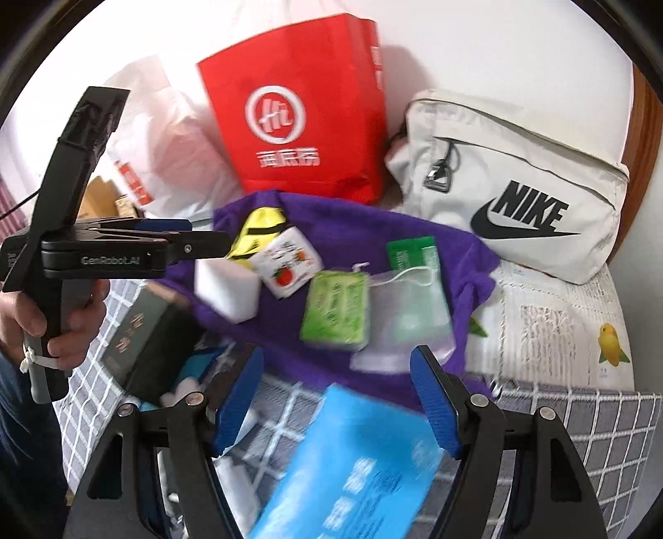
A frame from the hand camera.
1. Suppose the green sachet at 335,322 and the blue pack traded spots. Would the green sachet at 335,322 then be nearer the camera than the blue pack?
yes
2. Is the grey Nike bag at 505,173 closer to the right or left edge of the photo?
right
3. In a NumPy image array indexed as img[row, col] with row 0 at the top, is the row index of the blue pack larger than that of the green sachet at 335,322?
yes
